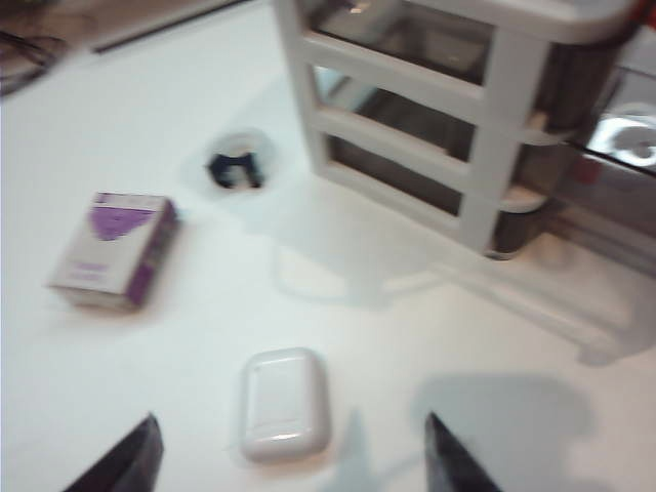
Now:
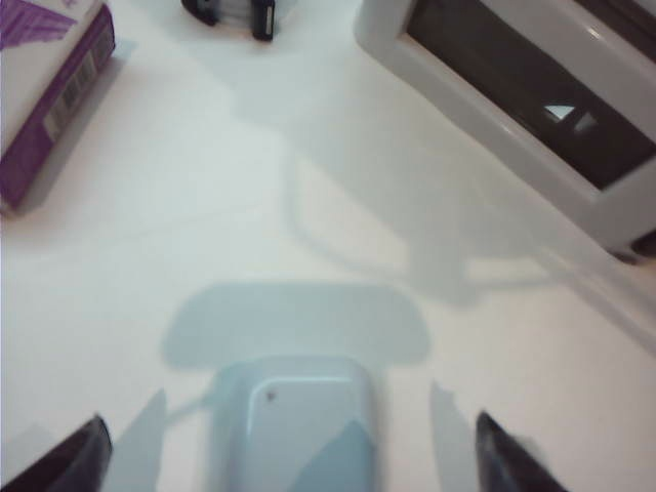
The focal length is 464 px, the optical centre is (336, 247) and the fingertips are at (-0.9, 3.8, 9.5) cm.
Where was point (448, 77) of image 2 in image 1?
[360, 177]
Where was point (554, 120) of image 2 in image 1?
[418, 185]
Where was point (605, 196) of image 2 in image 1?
[461, 220]
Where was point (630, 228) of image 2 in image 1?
[480, 237]
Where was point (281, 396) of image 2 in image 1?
[262, 370]
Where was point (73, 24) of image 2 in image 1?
[154, 212]
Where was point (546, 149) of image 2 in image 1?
[423, 203]
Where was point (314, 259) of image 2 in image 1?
[292, 301]
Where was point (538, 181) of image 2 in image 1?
[428, 222]
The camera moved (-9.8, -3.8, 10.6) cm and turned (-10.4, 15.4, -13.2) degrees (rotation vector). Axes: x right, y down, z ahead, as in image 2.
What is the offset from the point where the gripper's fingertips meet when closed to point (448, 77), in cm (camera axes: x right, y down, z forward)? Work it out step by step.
Same point in image 1: (360, 177)
Lens distortion: small
With the camera's turn undone = (360, 177) rotated by (10.4, -15.4, 13.2) degrees = (259, 79)
Parallax in x = 259 - 448 = -189 px
Pixels from centre = 259 - 336 = -77 px
Depth = (focal length * move right - pixels from centre * move ahead) / parallax = (464 * (-9.8) - (-77) * 10.6) / (-189) = (-4547.2 - (-816.2)) / (-189) = -3731 / (-189) = 19.7 cm
Right of the camera = (x - centre x) * depth / focal length = (448 - 336) * 19.7 / 464 = 4.8 cm
Down from the camera = (y - centre y) * depth / focal length = (77 - 247) * 19.7 / 464 = -7.2 cm
Offset = (right, down, depth) - fingertips = (4.8, -7.2, 19.7) - (-0.9, 3.8, 9.5) = (5.7, -11.0, 10.2) cm
Between the fingers? no
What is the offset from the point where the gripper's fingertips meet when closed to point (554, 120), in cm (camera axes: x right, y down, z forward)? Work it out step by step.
Same point in image 1: (418, 185)
Lens distortion: small
With the camera's turn undone = (418, 185) rotated by (10.4, -15.4, 13.2) degrees = (316, 105)
Parallax in x = 316 - 554 = -238 px
Pixels from centre = 316 - 336 = -20 px
Depth = (focal length * move right - pixels from centre * move ahead) / parallax = (464 * (-9.8) - (-20) * 10.6) / (-238) = (-4547.2 - (-212)) / (-238) = -4335.2 / (-238) = 18.2 cm
Right of the camera = (x - centre x) * depth / focal length = (554 - 336) * 18.2 / 464 = 8.6 cm
Down from the camera = (y - centre y) * depth / focal length = (120 - 247) * 18.2 / 464 = -5.0 cm
Offset = (right, down, depth) - fingertips = (8.6, -5.0, 18.2) - (-0.9, 3.8, 9.5) = (9.5, -8.8, 8.7) cm
Between the fingers? no
